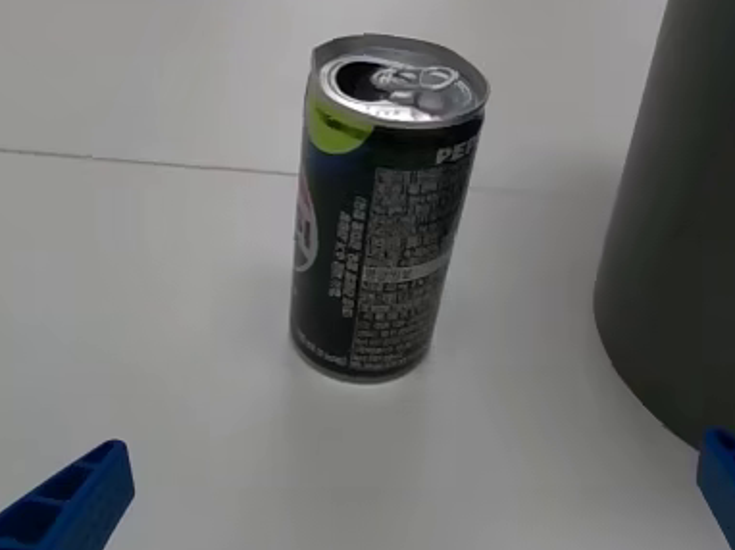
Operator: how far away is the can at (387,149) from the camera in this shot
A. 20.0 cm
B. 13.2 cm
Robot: A.
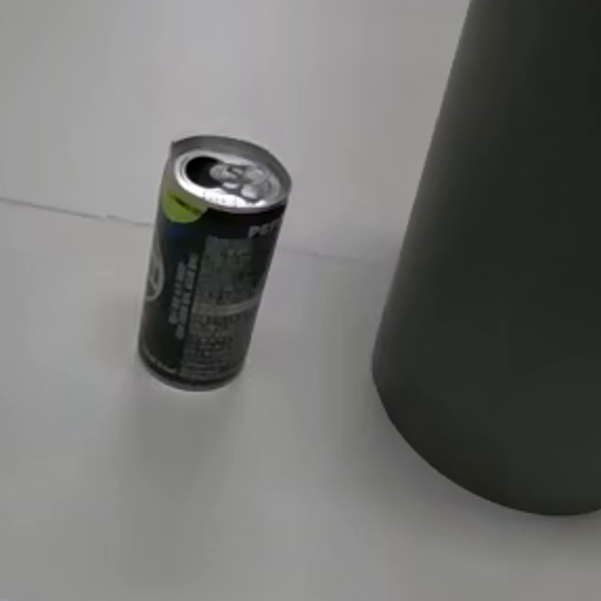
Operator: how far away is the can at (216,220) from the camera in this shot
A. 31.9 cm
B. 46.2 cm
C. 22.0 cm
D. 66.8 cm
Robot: A.
